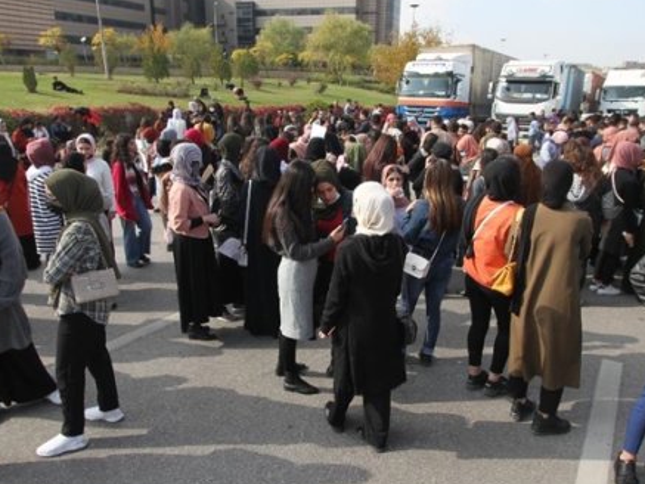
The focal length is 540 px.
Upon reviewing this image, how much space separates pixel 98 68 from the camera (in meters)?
55.2

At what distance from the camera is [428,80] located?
71.9ft

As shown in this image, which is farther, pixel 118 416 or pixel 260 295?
pixel 260 295

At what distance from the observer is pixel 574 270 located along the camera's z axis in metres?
3.28

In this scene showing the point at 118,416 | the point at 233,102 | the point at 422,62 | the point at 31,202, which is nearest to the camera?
the point at 118,416

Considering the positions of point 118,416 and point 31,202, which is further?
point 31,202

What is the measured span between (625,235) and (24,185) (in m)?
7.17

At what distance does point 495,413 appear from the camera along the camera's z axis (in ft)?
12.8

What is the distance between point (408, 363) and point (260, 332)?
4.78ft

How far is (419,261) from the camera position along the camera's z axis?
4.32 metres

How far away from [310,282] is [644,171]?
463 centimetres

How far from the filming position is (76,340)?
11.0ft

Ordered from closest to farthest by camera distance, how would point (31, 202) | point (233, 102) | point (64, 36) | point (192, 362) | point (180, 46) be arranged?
point (192, 362)
point (31, 202)
point (233, 102)
point (180, 46)
point (64, 36)

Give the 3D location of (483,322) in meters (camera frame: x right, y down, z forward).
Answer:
(1.24, 0.62, 4.09)

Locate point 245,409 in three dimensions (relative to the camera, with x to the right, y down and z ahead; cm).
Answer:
(-57, 125, 397)

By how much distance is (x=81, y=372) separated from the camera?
11.1ft

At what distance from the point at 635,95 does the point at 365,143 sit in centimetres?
2086

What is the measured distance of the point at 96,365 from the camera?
3589 millimetres

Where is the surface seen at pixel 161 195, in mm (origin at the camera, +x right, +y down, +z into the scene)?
(-2051, -592, 6866)

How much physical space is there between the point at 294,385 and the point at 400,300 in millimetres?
1594

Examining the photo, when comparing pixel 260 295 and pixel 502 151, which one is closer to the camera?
pixel 260 295

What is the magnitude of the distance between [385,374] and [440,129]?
724cm

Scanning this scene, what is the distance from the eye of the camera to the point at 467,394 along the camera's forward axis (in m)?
4.18
